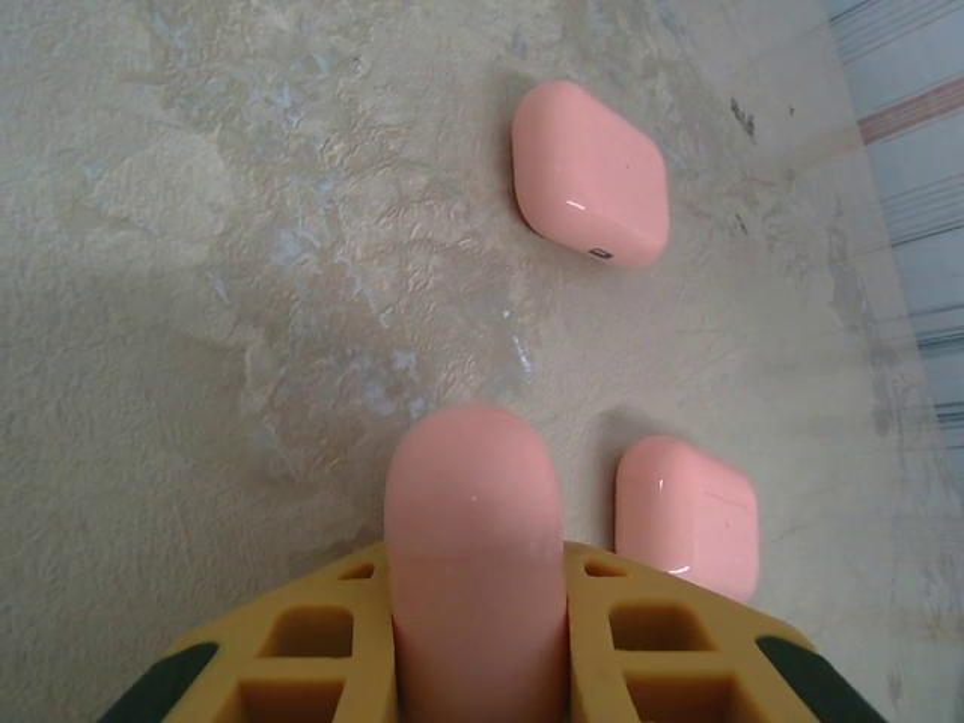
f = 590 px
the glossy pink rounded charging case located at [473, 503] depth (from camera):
2.5 inches
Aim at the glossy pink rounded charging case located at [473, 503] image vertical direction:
Up
